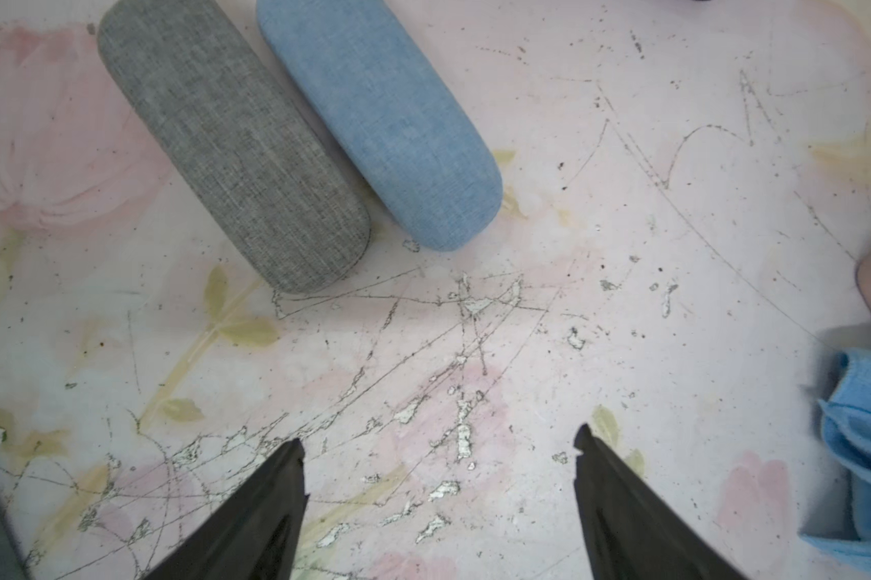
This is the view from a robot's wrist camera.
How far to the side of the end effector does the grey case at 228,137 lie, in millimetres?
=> Left 97 millimetres
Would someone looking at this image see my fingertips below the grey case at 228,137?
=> Yes
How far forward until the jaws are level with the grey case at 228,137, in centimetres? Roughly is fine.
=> 10 centimetres
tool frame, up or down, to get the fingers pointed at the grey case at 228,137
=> Up
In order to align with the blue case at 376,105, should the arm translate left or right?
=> Left
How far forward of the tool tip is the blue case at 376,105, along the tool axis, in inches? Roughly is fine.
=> 5 inches
